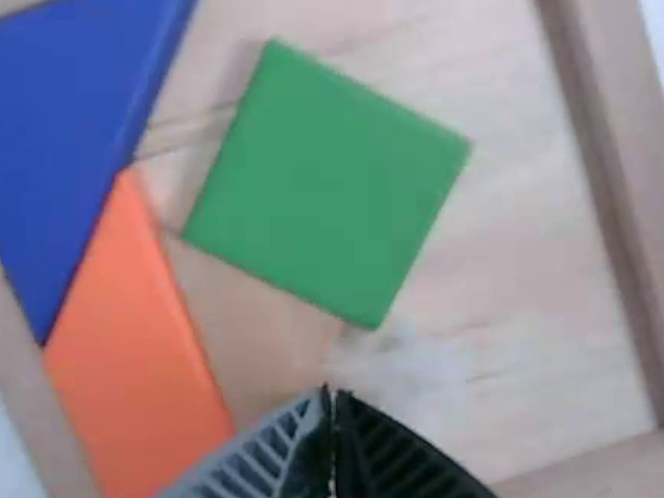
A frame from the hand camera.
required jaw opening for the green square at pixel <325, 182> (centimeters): 3.8
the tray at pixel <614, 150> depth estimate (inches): 4.6
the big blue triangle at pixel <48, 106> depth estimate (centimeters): 11.4
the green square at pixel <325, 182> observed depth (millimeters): 117
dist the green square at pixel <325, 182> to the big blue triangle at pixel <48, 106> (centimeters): 4.7
